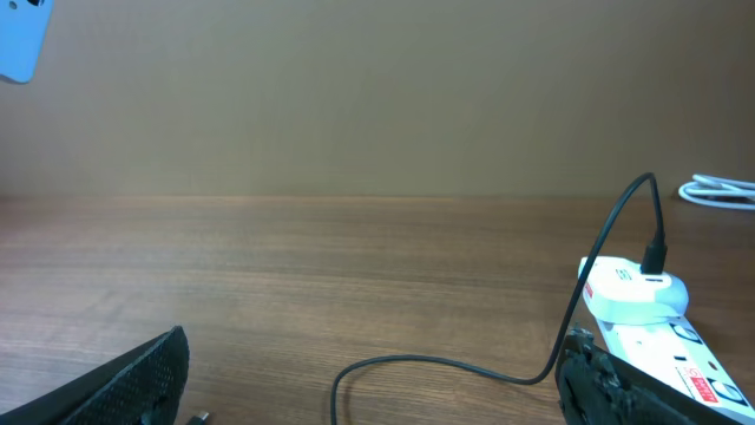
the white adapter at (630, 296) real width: 0.043 meters
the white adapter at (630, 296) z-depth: 0.300 meters
